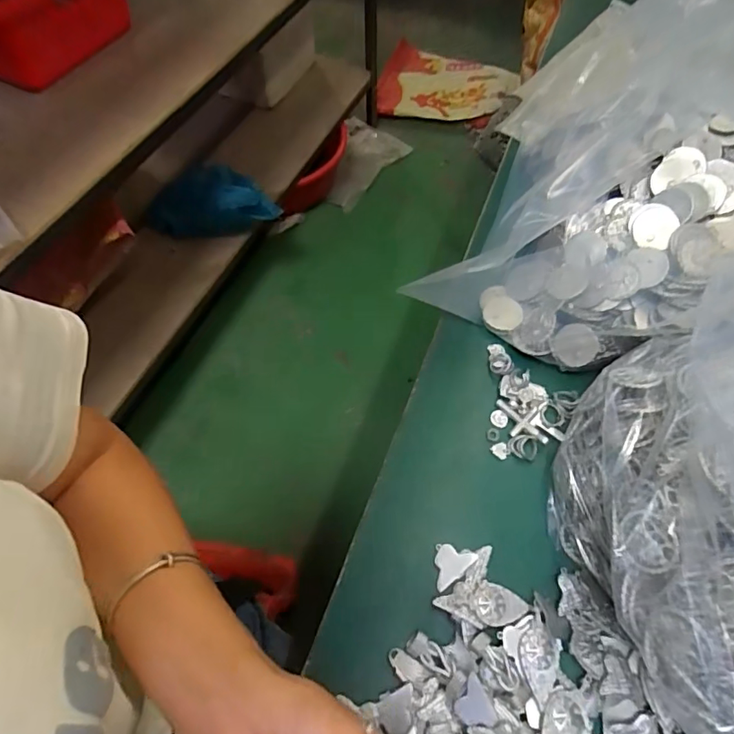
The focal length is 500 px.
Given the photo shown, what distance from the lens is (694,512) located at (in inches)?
11.45

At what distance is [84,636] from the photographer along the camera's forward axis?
23.7cm

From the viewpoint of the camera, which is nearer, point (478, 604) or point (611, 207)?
point (478, 604)

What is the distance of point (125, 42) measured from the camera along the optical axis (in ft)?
3.145

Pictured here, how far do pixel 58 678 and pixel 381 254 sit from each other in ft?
3.951

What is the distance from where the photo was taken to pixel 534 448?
41.9cm

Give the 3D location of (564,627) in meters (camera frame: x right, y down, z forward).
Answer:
(0.138, 0.179, 0.356)

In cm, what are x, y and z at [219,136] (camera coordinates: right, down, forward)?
(-40.0, -63.5, 135.1)

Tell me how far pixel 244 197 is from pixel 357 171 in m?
0.560

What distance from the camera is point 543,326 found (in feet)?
1.433

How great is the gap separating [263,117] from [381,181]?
0.385 metres

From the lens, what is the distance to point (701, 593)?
0.277 meters

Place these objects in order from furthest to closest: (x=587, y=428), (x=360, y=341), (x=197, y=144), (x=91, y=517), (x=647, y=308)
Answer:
(x=197, y=144)
(x=360, y=341)
(x=647, y=308)
(x=587, y=428)
(x=91, y=517)

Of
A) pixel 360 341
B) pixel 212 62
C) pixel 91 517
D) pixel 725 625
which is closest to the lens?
pixel 725 625

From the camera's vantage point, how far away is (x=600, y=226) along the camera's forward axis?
0.441 meters

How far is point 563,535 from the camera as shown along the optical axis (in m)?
0.386

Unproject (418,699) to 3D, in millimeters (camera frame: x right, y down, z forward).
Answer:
(35, 213, 341)

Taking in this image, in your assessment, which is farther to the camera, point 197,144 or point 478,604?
point 197,144

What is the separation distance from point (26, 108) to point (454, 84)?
124.6 cm

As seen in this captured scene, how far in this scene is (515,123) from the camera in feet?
1.965

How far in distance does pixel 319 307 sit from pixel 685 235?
0.968 m

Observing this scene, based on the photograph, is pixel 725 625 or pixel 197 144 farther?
pixel 197 144

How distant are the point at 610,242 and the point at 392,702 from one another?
1.292 ft
